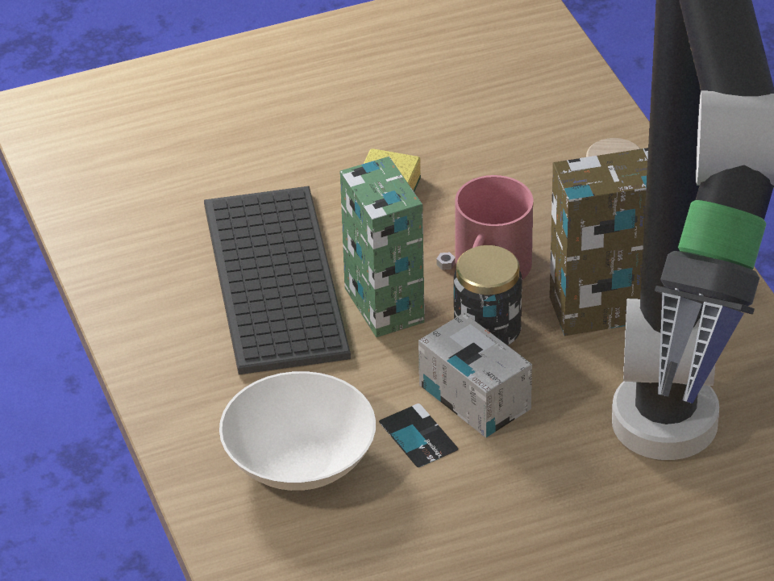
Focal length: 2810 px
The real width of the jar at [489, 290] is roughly 0.08 m.
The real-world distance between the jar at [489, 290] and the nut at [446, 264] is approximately 0.17 m.
